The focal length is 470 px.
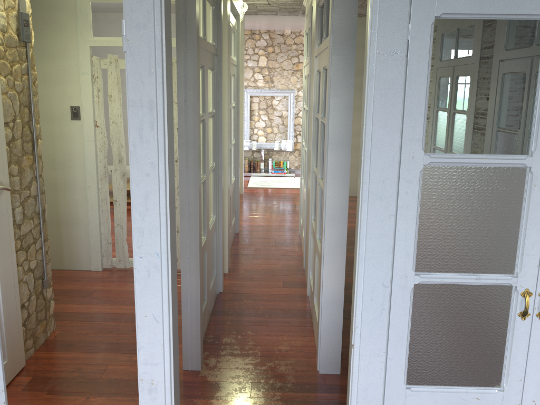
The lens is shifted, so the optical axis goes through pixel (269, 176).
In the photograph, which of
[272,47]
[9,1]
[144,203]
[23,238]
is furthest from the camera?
[272,47]

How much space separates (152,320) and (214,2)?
274 cm

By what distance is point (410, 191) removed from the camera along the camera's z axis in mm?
1606

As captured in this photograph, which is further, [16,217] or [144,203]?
[16,217]

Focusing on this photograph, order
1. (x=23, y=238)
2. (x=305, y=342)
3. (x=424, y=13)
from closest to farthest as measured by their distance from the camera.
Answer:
(x=424, y=13), (x=23, y=238), (x=305, y=342)

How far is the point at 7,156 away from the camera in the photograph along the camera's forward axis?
2871 mm

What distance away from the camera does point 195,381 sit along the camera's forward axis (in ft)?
9.68

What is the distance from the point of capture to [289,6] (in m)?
6.75

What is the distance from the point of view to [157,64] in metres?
1.55

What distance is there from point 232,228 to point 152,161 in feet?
13.2

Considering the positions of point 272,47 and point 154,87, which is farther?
point 272,47

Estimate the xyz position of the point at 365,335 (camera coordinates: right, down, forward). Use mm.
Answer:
(346, 578, 1696)

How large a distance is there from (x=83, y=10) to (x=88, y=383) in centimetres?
312

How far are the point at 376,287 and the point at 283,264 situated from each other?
3325 millimetres

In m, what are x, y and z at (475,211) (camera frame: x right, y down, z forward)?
(0.72, 0.12, 1.63)

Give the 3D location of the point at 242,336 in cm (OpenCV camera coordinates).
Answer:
(-21, 120, 349)

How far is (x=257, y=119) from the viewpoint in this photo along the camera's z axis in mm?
9947

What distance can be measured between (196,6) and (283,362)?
2.34 metres

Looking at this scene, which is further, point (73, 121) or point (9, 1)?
point (73, 121)

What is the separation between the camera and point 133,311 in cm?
385

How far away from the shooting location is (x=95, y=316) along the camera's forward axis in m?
3.76

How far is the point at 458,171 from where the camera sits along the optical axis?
1605 mm

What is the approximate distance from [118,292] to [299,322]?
1672 millimetres
